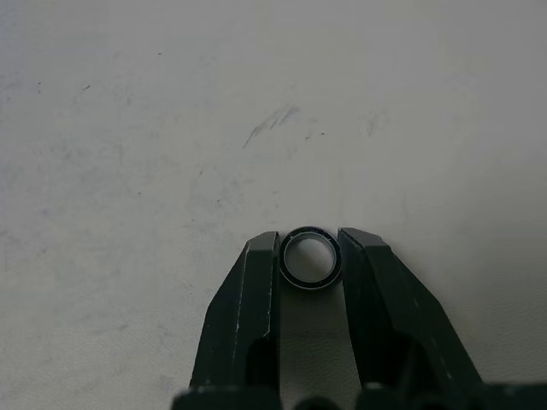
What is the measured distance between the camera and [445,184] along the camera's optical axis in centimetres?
11.4

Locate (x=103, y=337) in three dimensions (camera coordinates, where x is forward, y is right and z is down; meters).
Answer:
(0.100, -0.049, 0.039)

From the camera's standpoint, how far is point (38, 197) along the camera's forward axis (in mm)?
119

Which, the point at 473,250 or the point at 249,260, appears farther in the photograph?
the point at 473,250

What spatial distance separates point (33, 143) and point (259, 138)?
0.285ft

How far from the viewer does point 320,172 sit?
0.387 ft

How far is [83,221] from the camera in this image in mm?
115

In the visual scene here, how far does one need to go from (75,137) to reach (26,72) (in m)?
0.04

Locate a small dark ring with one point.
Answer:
(309,257)

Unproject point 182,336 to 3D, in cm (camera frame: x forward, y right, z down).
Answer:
(9.9, -2.5, 3.9)

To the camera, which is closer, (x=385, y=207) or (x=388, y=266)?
(x=388, y=266)

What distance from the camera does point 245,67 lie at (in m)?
0.14

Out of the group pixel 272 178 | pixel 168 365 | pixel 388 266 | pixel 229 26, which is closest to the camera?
pixel 388 266

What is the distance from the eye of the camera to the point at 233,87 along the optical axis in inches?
5.20

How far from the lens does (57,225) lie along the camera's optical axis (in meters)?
0.12

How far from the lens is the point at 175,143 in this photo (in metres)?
0.12

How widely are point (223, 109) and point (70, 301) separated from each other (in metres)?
0.08

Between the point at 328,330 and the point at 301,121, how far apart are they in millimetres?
74
